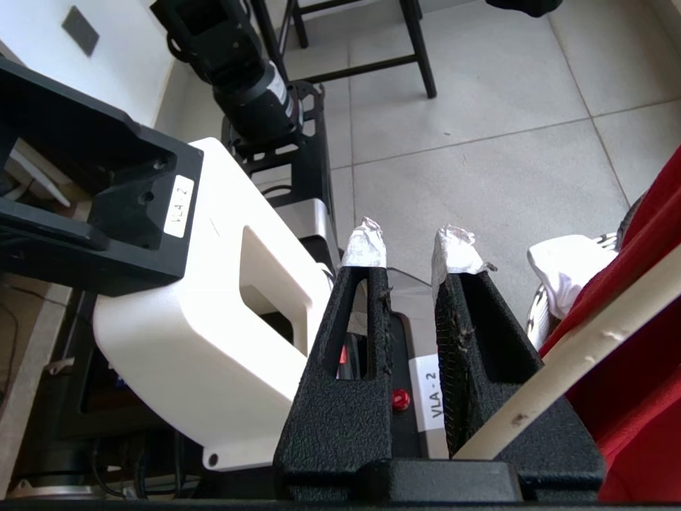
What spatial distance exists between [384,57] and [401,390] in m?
1.162

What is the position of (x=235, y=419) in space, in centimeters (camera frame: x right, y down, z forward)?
(-8.4, 13.2, 37.4)

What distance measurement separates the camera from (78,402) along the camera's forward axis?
48.2 centimetres

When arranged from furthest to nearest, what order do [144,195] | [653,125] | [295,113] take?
1. [653,125]
2. [295,113]
3. [144,195]

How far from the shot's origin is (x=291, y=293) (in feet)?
1.400

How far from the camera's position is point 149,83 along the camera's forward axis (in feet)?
5.022

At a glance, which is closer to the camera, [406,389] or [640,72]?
[406,389]

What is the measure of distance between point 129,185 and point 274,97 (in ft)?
1.151

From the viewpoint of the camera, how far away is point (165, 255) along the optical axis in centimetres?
24.8

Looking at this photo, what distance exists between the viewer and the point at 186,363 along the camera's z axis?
279 millimetres

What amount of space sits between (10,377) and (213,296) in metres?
1.181

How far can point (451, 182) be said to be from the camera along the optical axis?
1130mm

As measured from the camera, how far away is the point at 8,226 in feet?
0.681

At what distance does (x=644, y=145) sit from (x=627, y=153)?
0.144 feet

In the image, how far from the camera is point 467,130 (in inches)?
47.27

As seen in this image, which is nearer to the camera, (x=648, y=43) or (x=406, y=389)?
(x=406, y=389)

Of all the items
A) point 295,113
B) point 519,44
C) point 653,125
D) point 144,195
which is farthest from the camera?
point 519,44

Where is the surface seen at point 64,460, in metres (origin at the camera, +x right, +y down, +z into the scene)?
(-0.343, 0.257, 0.592)

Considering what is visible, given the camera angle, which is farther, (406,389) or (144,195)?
(406,389)

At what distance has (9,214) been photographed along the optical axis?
0.667 ft

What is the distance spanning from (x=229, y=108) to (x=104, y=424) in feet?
1.250

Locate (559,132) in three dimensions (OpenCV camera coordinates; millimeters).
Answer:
(547, -307, 1107)
